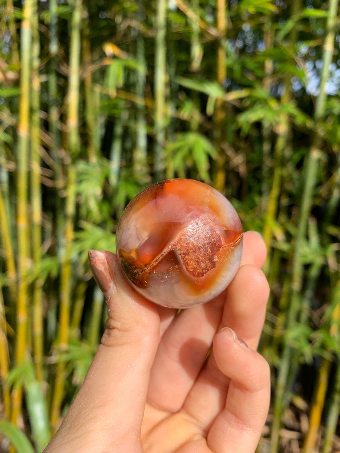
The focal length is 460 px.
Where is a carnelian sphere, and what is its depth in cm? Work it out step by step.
Position in the image: (180, 243)
Opposite edges: (173, 307), (185, 179)
Span in pixels = sqrt((185 - 173)**2 + (307 - 179)**2) = 129 px
Actual span ~ 4.9 cm
Distance = focal length * actual span / span in pixels = 460 * 4.9 / 129 = 17.5 cm
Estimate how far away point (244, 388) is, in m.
0.199
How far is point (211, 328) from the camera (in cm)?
21.9
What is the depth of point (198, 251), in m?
0.174
